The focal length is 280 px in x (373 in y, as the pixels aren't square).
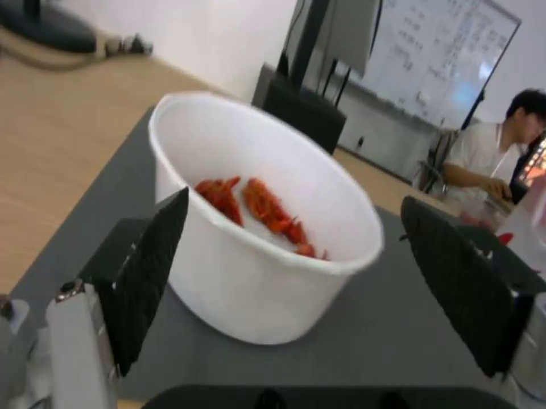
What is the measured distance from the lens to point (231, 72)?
0.707 m

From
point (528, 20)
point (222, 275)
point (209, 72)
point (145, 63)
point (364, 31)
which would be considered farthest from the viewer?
point (528, 20)

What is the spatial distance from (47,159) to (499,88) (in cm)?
382.1

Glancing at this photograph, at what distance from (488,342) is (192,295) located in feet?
0.621

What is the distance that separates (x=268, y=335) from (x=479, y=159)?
2.308 meters

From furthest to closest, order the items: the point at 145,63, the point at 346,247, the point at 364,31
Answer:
the point at 364,31, the point at 145,63, the point at 346,247

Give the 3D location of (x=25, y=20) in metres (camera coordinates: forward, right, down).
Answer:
(0.439, -0.400, -0.224)

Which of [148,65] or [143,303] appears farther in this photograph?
[148,65]

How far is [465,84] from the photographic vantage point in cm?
285.3

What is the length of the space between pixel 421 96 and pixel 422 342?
3.029 meters

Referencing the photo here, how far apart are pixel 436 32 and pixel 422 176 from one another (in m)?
1.149

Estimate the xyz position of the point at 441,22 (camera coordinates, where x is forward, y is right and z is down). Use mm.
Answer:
(2578, 1586, -1294)

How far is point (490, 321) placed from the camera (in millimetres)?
77

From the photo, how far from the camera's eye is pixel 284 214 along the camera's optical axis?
35.6 centimetres

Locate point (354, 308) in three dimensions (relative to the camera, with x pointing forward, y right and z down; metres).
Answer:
(0.329, 0.097, 0.093)

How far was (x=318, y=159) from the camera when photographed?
1.160ft

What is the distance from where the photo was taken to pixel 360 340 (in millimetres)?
294

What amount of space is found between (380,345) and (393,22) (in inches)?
110.89

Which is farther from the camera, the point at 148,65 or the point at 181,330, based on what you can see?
the point at 148,65

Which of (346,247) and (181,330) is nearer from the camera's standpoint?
(181,330)

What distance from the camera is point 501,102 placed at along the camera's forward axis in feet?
9.722

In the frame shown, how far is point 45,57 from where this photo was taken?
0.433 metres

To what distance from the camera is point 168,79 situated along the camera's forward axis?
0.606m
